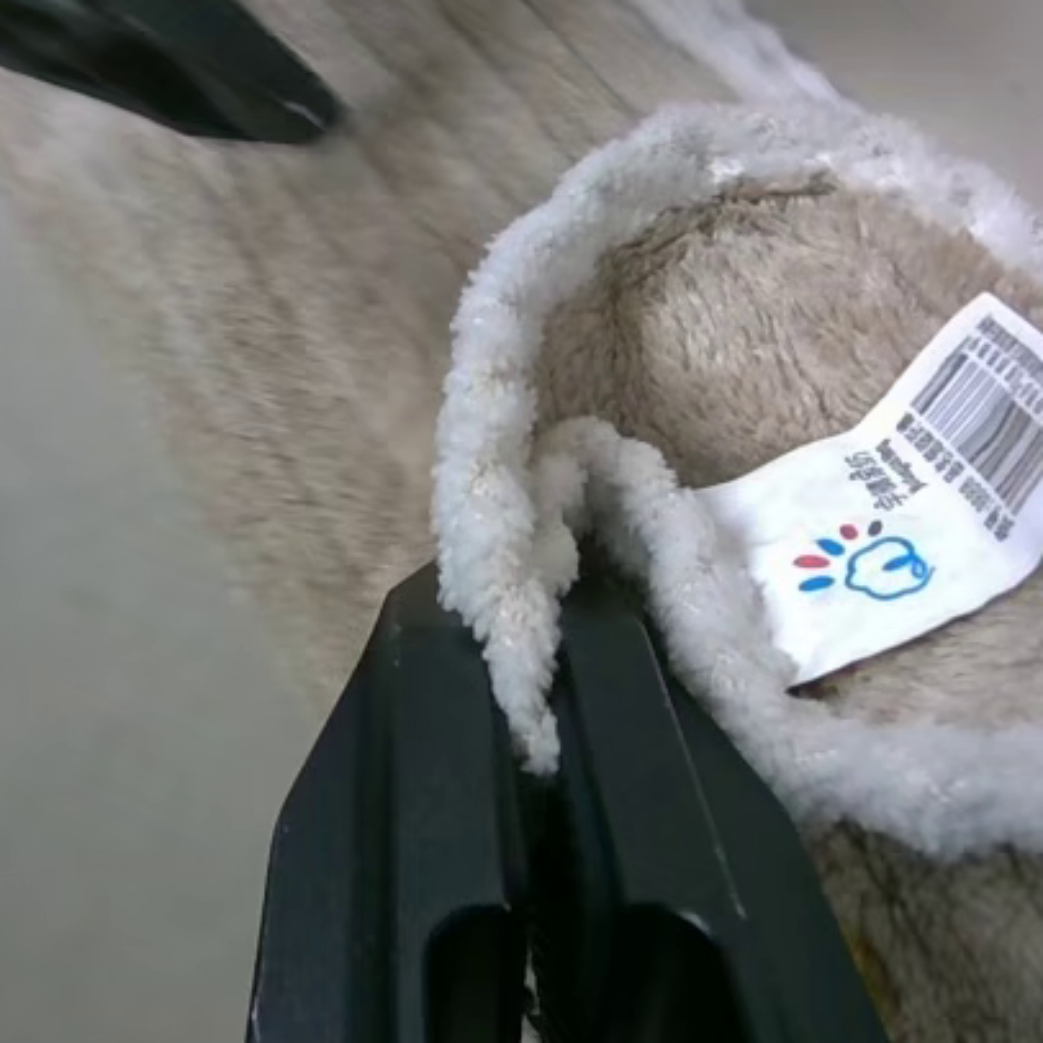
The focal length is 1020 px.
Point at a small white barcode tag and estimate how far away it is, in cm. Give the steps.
Pixel: (882, 533)
Endpoints: (867, 417), (993, 596)
Apparent size = sqrt((993 - 867)^2 + (596 - 417)^2) = 219 px
True size: about 2.0 cm
Distance from the camera = focal length * true size / apparent size = 1020 * 2.0 / 219 = 9.3 cm
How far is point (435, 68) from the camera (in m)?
0.156
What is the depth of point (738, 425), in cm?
10.5
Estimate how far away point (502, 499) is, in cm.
7.7
